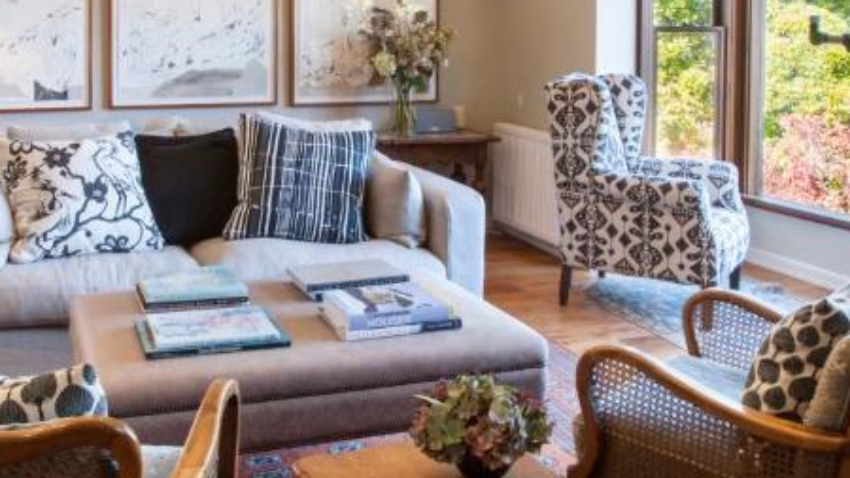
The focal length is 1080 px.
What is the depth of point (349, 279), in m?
3.312
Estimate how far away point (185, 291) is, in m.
3.152
